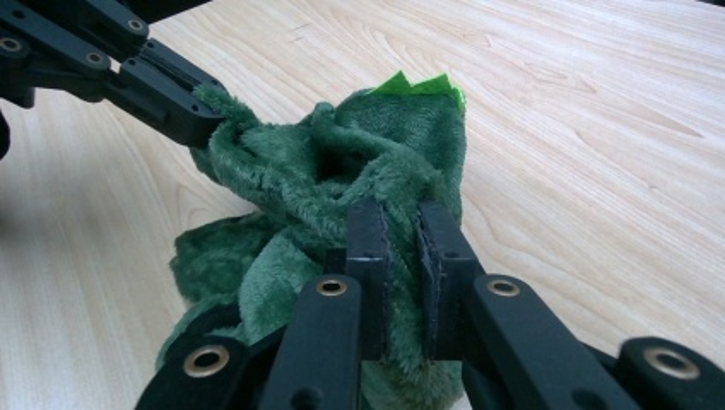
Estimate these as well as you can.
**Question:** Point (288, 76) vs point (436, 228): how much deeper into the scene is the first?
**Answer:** 24.9cm

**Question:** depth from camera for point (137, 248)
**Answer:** 22.6cm

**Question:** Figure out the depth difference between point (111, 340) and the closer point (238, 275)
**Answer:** 3.4cm

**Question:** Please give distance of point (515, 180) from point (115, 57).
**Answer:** 22.0cm

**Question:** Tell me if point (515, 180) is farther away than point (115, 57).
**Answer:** yes

